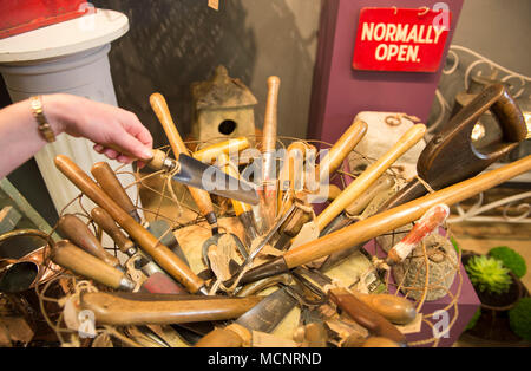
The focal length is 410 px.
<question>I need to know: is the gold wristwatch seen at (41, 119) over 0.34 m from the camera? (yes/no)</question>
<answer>yes</answer>
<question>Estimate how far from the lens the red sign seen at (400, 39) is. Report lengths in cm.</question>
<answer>102.4 cm</answer>
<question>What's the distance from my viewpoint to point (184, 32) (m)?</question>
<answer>1.282 m</answer>
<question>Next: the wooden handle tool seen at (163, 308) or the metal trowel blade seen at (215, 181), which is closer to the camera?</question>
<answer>the wooden handle tool</answer>
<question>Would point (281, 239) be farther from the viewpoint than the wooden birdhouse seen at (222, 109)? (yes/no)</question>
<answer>no</answer>
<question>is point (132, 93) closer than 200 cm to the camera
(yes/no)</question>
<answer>yes</answer>
